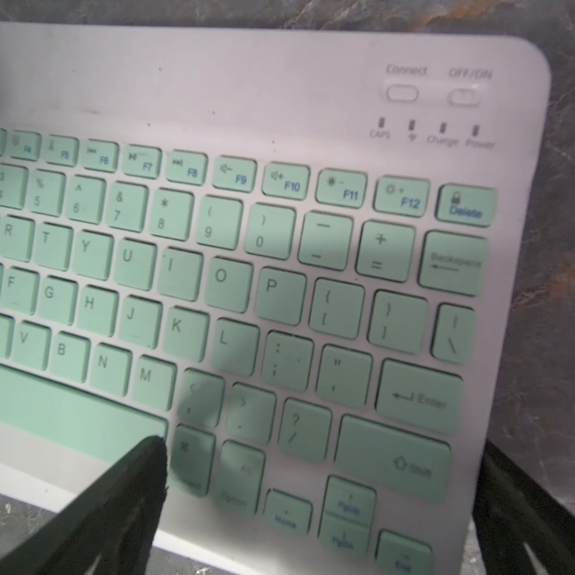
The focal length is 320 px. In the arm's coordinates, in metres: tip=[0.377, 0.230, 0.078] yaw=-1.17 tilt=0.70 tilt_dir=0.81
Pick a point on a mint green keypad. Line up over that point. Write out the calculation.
Mint green keypad: pixel (270, 228)
Spot straight below the gripper: (316, 462)
Offset right in the picture ≈ -0.011 m
Offset up in the picture ≈ 0.064 m
Picture right, in the arm's axes = (cos(yaw), sin(yaw)) = (cos(-1.17), sin(-1.17)) = (0.390, -0.921)
Picture up, in the arm's axes = (-sin(yaw), cos(yaw)) = (0.921, 0.390)
Move = offset right × picture right + offset up × picture up = -0.011 × (0.390, -0.921) + 0.064 × (0.921, 0.390) = (0.055, 0.035) m
Target = tip + move = (0.377, 0.230) + (0.055, 0.035) = (0.432, 0.265) m
Length of the move = √(0.055² + 0.035²) = 0.065 m
Lined up already (within 0.02 m)? 0.065 ≥ 0.02, so no
